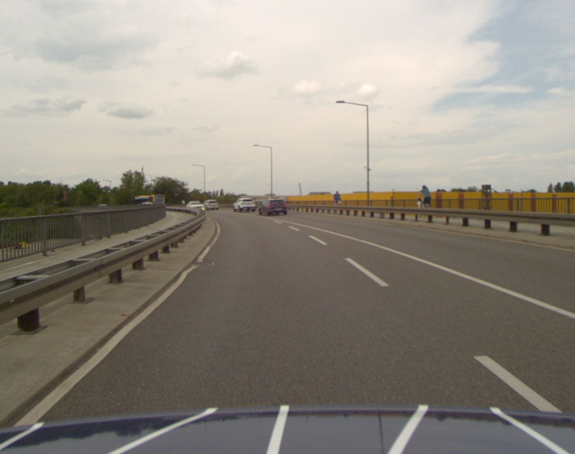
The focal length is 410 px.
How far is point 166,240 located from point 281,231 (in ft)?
32.1

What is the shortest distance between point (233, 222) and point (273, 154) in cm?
2974

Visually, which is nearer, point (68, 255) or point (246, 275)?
point (246, 275)

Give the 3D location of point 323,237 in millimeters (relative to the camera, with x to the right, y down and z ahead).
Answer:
(1388, 383, 15870)

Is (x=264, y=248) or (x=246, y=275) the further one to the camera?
(x=264, y=248)

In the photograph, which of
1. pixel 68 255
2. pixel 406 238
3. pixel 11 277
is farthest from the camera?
pixel 406 238

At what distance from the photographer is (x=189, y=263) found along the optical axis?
10470mm

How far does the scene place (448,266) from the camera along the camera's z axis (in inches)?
348

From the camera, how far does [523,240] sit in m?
11.7

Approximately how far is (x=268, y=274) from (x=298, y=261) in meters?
1.74

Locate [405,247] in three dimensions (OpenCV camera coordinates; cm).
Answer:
(340, 58, 1197)

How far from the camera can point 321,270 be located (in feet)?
29.7

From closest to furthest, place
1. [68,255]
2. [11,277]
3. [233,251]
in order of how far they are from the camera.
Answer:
[11,277], [68,255], [233,251]

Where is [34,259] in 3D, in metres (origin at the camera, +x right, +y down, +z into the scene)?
(-5.89, 0.75, 9.56)

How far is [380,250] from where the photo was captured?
11.6 meters

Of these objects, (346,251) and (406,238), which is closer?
(346,251)

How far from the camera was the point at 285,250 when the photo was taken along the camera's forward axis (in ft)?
41.2

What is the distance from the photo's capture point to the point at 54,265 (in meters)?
9.53

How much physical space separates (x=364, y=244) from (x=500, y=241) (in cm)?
395

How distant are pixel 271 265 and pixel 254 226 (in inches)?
533

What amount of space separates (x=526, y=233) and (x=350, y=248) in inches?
234

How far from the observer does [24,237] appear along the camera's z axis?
910 centimetres

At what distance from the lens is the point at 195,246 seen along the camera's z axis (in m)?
14.0
